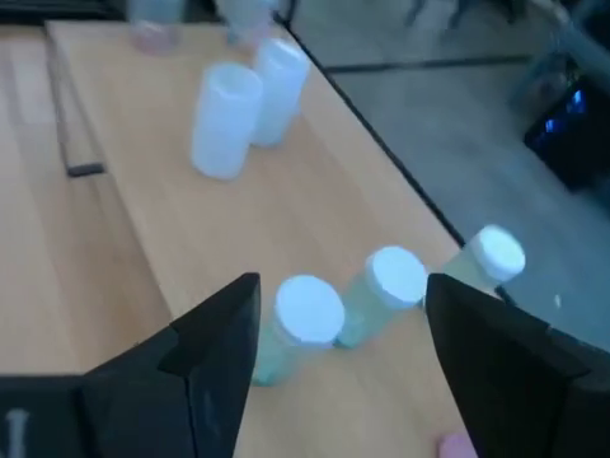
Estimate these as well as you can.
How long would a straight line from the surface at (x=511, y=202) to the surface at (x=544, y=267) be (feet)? Around 1.3 ft.
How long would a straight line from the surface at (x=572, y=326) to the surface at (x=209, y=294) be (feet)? Around 6.4 ft.
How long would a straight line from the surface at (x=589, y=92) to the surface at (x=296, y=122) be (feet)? Around 8.7 ft.
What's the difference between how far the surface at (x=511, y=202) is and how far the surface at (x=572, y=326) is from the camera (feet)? Around 1.3 ft.
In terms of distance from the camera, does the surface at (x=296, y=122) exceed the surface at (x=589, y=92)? No.
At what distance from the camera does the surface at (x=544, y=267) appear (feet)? Around 6.2 ft.
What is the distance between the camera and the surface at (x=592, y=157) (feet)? Around 7.6 ft.
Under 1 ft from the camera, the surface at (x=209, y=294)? Yes.
